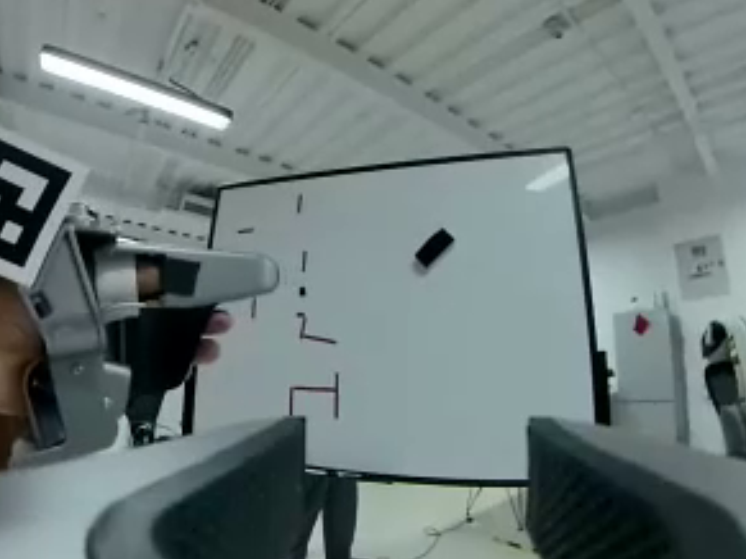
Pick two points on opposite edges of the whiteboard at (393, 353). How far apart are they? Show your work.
Physical span ≈ 88.3 cm
Endpoints: (393, 165), (393, 478)
Span in pixels = 478 − 165 = 313 px
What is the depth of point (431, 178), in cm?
113.2
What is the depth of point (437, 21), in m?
2.05
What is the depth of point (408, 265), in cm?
106.6
